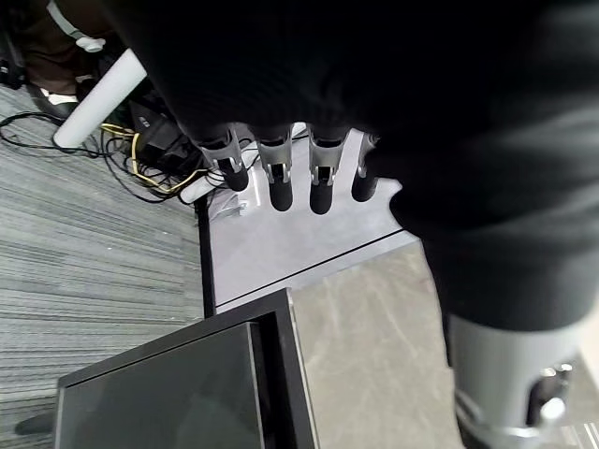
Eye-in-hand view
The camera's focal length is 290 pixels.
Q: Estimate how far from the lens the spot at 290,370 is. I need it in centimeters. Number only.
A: 23.6
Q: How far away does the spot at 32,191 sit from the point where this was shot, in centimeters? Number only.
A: 61.5
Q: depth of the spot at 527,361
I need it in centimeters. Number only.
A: 7.3
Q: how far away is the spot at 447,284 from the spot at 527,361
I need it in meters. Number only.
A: 0.028
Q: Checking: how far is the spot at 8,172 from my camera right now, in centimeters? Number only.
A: 58.9
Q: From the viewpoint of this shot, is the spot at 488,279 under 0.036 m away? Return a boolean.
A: False
